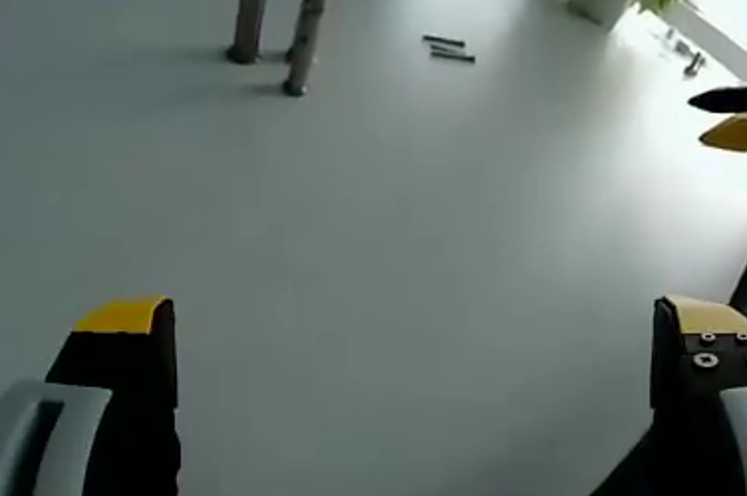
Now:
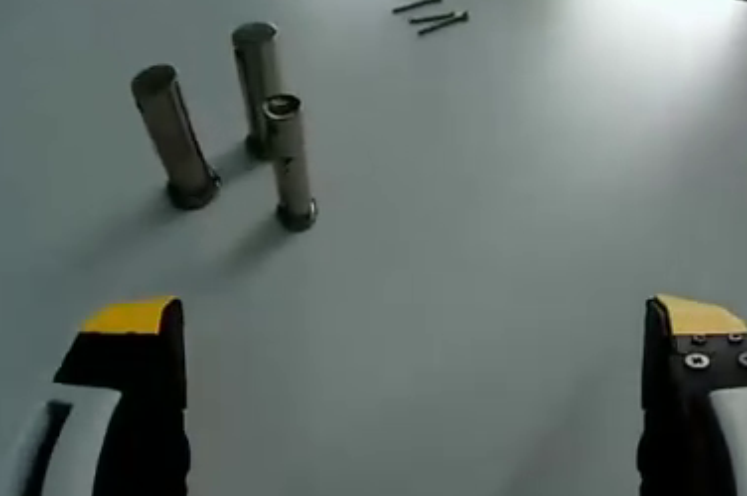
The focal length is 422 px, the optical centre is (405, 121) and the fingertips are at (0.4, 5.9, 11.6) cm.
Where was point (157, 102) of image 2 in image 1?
out of view
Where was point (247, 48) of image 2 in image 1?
out of view
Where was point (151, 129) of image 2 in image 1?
[241, 0]
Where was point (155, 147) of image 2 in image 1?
[236, 14]
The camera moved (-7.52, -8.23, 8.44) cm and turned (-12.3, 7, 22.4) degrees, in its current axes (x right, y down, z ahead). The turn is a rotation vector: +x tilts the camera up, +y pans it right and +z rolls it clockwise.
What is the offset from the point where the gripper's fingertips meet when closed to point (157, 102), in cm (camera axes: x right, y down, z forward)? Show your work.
In image 1: out of view, so can't triangulate
Estimated depth: about 13.8 cm
Right of the camera: about -9.3 cm
Down from the camera: about -0.7 cm
From the fingertips = (right, down, depth) - fingertips = (-9.3, -0.7, 13.8) - (0.4, 5.9, 11.6) = (-9.7, -6.6, 2.2) cm
Between the fingers? no
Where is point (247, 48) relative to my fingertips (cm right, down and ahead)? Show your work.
In image 1: out of view, so can't triangulate
Estimated depth: about 16.1 cm
Right of the camera: about -6.4 cm
Down from the camera: about -3.0 cm
From the fingertips = (right, down, depth) - fingertips = (-6.4, -3.0, 16.1) - (0.4, 5.9, 11.6) = (-6.8, -8.9, 4.5) cm
Between the fingers? no
